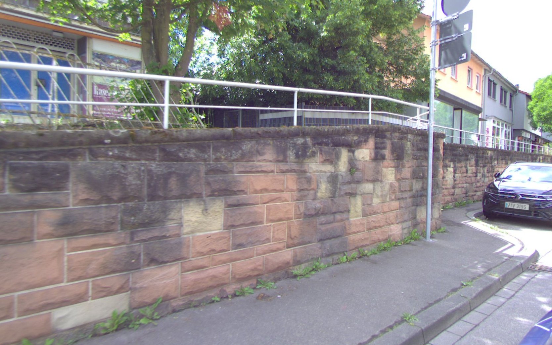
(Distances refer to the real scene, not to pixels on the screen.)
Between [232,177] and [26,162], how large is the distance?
156 centimetres

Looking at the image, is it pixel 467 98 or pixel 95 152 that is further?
pixel 467 98

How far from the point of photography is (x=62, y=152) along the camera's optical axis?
2279 millimetres

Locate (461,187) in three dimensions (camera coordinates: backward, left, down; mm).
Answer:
(-10124, -5762, 442)

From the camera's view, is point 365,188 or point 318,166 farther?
point 365,188

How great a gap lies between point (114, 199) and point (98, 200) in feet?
0.34

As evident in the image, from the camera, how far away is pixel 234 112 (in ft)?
47.6

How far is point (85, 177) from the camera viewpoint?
2.35 m

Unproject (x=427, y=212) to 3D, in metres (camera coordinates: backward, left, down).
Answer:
(-5.84, -2.70, 0.69)

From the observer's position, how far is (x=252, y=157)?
3.31 meters

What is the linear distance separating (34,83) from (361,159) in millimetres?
9244

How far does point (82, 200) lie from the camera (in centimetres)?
238

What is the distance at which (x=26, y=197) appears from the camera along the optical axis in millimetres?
2152

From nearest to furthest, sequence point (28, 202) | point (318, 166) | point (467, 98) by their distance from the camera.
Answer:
point (28, 202)
point (318, 166)
point (467, 98)

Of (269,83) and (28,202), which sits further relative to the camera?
(269,83)

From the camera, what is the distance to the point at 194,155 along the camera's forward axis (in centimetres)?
291

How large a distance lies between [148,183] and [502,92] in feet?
101

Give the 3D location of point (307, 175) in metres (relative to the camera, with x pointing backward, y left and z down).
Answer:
(-3.81, -0.37, 0.03)

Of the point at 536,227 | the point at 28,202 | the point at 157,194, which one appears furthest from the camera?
the point at 536,227

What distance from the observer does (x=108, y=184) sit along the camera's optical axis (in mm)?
2421

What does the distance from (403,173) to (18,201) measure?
4858 millimetres

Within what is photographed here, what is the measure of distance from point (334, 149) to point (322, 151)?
0.67 feet

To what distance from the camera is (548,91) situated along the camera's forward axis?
82.9ft
